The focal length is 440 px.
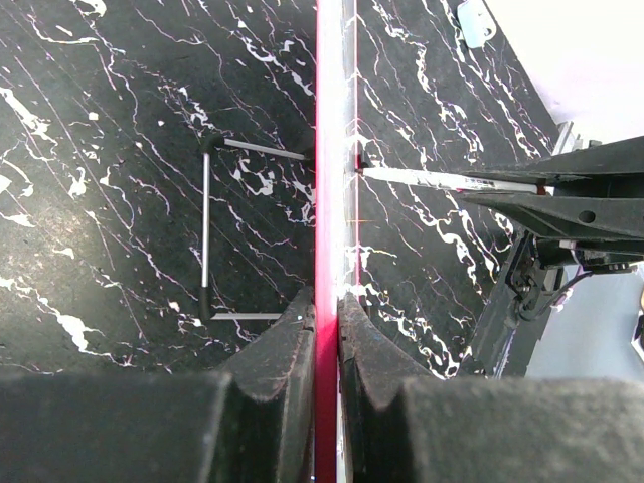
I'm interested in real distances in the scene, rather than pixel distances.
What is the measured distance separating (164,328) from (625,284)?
880 mm

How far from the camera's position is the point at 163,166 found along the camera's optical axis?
1.133ft

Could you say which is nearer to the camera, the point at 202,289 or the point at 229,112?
the point at 202,289

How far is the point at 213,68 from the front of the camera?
384 millimetres

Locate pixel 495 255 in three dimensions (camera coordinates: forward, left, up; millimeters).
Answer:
(590, -239, -19)

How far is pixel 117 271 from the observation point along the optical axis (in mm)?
315

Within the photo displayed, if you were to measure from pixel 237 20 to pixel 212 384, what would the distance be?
0.433 metres

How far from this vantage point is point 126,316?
0.314 metres

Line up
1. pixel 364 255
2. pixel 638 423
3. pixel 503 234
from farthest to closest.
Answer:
pixel 503 234 > pixel 364 255 > pixel 638 423

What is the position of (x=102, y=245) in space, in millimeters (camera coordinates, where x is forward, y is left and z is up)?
(311, 156, -2)

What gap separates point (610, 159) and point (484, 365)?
0.361 meters

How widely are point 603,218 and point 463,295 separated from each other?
0.993 ft

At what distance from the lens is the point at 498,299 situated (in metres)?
0.579

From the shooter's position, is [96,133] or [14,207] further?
[96,133]

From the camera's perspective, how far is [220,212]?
0.368 metres

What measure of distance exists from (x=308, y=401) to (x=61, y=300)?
262 mm

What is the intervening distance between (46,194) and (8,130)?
0.154 ft

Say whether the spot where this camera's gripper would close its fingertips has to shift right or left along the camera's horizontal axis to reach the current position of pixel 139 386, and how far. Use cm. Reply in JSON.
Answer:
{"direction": "left", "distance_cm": 1.6}

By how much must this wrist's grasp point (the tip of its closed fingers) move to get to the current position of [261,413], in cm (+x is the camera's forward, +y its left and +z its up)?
(-10.4, 0.8, 0.1)

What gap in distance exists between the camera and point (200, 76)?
1.233ft

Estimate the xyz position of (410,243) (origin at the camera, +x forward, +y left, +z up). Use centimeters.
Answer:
(49.5, -10.1, -0.2)

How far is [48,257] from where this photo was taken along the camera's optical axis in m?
0.292

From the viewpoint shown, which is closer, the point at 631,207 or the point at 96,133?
the point at 631,207

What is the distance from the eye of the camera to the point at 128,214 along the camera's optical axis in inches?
12.78

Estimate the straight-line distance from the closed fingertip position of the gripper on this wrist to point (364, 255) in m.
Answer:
0.308

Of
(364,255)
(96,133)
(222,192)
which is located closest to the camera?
(96,133)

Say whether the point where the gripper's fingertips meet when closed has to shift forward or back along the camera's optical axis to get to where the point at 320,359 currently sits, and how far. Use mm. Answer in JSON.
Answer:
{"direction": "back", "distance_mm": 39}
